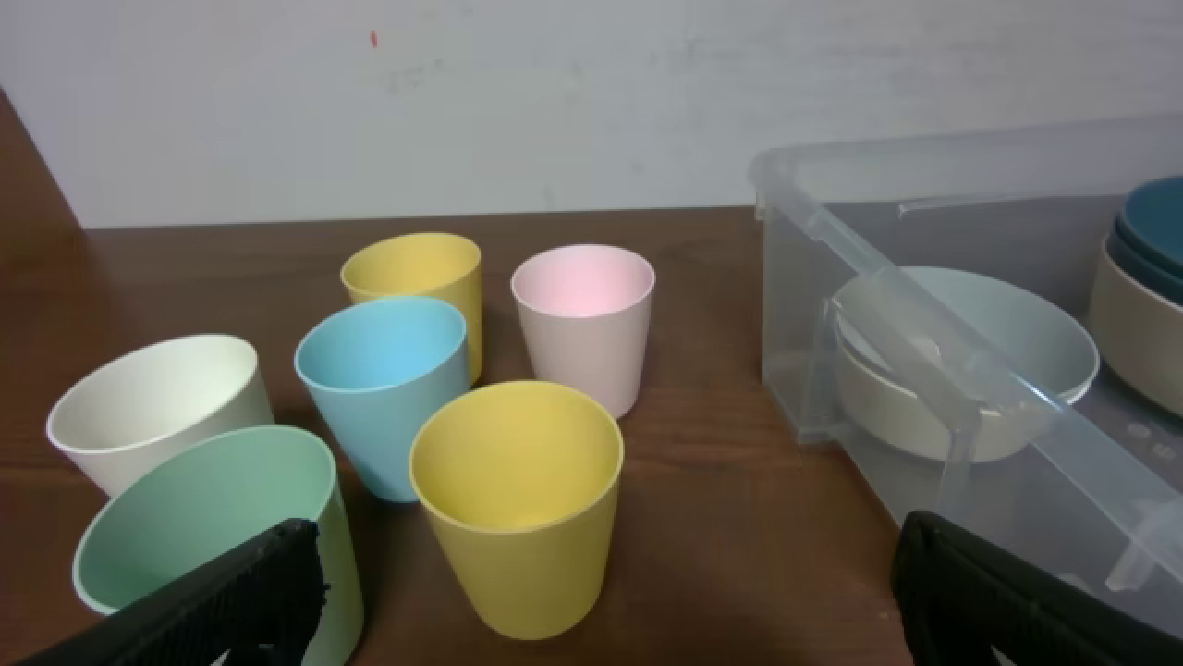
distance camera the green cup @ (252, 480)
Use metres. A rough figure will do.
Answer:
0.23
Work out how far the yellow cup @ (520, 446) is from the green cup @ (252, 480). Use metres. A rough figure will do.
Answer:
0.10
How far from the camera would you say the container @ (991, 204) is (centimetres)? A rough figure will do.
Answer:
35
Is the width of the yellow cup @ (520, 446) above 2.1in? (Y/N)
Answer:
Y
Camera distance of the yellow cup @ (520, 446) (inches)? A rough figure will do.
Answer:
10
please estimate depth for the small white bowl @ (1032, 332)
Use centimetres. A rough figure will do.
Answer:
30
